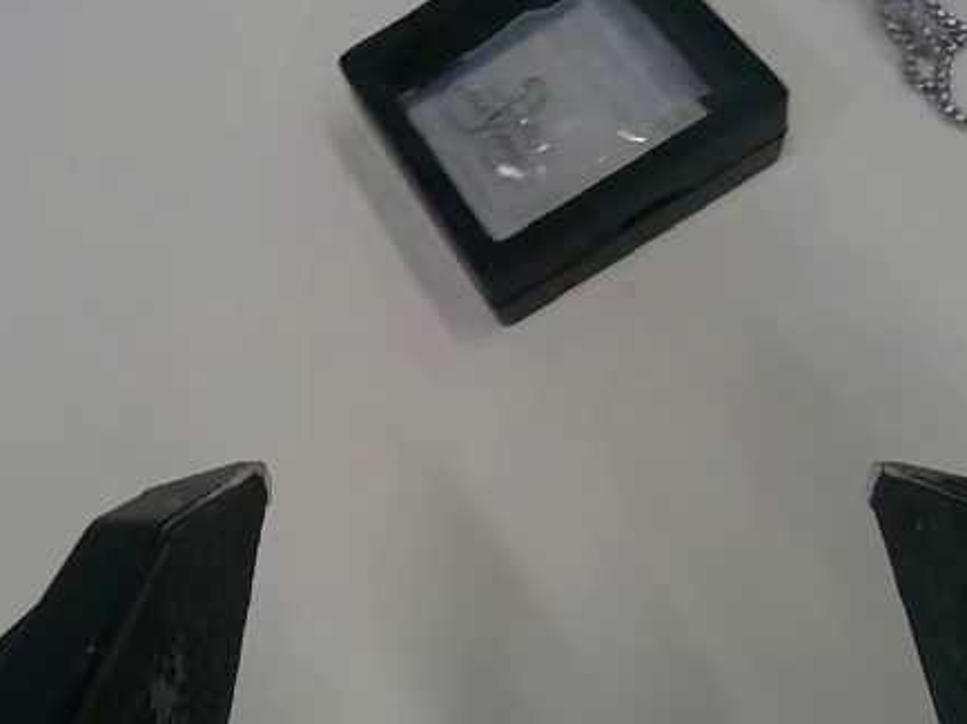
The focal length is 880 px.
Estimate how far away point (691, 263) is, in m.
0.179
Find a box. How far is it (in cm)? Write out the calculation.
Pixel: (564, 103)
Edges: (422, 193), (711, 12)
Apparent size = √((711 - 422)² + (193 - 12)²) = 341 px
Physical size ≈ 6.9 cm
Distance from the camera = focal length · physical size / apparent size = 880 · 6.9 / 341 = 17.8 cm
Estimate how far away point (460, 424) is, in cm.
17.8
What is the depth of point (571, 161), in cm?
18.8
